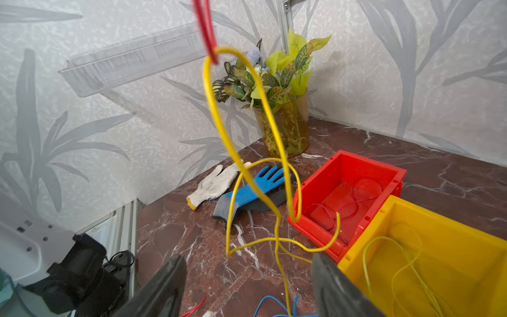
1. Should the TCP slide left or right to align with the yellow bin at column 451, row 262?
right
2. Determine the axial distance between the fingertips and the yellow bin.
10.0 cm
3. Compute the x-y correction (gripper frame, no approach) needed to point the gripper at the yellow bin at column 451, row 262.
right: 27.9 cm / down: 13.9 cm
